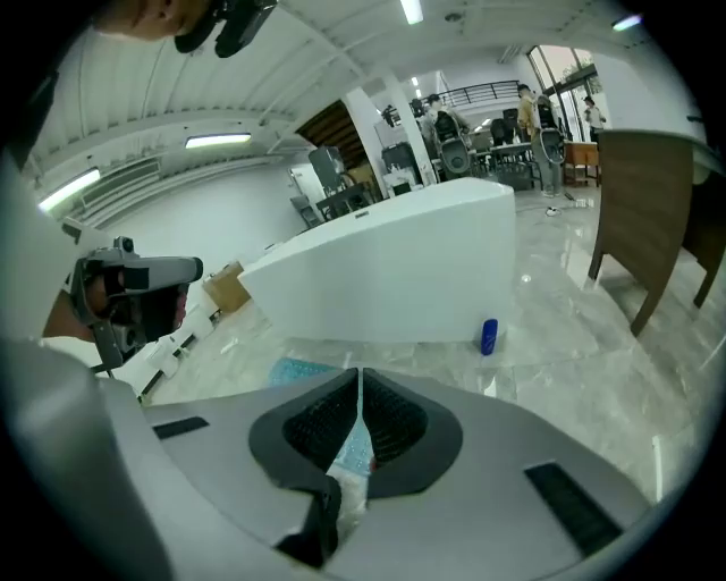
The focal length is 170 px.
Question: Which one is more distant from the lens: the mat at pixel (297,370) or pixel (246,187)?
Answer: pixel (246,187)

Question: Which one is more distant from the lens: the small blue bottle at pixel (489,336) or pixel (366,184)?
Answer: pixel (366,184)

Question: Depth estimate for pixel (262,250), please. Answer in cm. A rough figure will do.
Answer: 367 cm

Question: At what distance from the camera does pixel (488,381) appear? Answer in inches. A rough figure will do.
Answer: 19 in

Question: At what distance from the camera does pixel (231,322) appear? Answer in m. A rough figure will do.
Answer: 2.03 m

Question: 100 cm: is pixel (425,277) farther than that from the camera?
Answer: no

